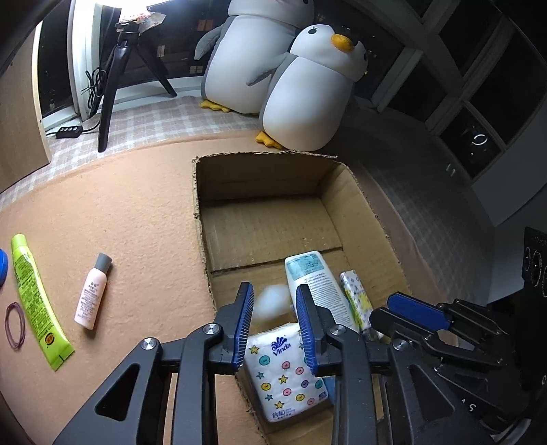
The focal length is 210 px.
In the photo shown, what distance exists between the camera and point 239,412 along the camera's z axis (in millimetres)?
133

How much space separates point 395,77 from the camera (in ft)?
1.643

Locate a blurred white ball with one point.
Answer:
(273, 302)

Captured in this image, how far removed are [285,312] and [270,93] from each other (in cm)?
27.3

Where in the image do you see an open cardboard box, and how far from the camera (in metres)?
(259, 178), 0.219 metres

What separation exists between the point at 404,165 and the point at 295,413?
1.864ft

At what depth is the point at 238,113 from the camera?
0.337 meters

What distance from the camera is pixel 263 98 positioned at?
0.964 feet

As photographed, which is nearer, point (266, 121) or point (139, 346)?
point (139, 346)

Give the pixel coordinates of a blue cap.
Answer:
(3, 267)

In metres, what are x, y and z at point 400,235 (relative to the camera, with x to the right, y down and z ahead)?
(0.208, 0.004, 0.304)

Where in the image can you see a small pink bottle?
(92, 294)

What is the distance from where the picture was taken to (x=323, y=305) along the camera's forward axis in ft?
0.541

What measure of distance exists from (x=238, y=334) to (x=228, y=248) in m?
0.130

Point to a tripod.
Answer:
(116, 79)

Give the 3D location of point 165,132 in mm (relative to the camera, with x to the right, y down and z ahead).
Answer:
(-166, -154, 265)

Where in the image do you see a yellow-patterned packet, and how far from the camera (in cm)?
(357, 297), 20.2 cm

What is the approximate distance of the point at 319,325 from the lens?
84mm

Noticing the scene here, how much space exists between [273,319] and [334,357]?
123 millimetres

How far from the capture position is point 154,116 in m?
0.277

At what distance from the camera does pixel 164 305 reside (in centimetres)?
16.2

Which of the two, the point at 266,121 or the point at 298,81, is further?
the point at 266,121

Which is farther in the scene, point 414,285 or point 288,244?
point 414,285
